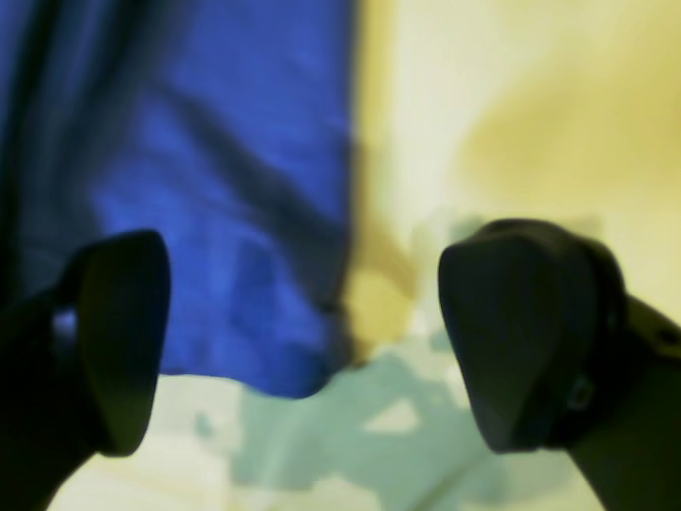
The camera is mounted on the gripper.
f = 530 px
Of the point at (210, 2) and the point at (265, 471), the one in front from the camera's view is the point at (210, 2).
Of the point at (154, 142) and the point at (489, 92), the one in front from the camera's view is the point at (489, 92).
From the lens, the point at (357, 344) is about 17 cm away.
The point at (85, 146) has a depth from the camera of 18 cm.
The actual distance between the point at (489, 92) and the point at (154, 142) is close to 11 cm.
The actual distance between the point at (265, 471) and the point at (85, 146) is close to 13 cm.
